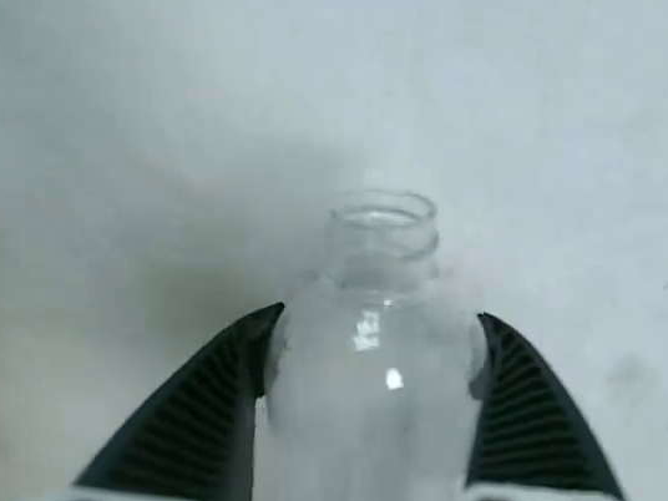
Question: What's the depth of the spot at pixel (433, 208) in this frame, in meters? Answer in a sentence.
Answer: The range from the camera to the spot at pixel (433, 208) is 0.116 m.

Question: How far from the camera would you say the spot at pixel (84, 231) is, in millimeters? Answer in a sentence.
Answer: In camera coordinates, the spot at pixel (84, 231) has a depth of 123 mm.

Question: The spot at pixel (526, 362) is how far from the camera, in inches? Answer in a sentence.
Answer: Measured from the camera, the spot at pixel (526, 362) is 4.2 in away.

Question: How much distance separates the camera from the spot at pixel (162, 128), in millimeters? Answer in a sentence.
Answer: From the lens, the spot at pixel (162, 128) is about 116 mm away.

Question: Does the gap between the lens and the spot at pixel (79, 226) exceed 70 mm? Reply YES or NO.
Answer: YES.

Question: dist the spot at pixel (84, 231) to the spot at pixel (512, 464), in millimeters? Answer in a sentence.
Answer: The estimated distance from the spot at pixel (512, 464) to the spot at pixel (84, 231) is 97 mm.

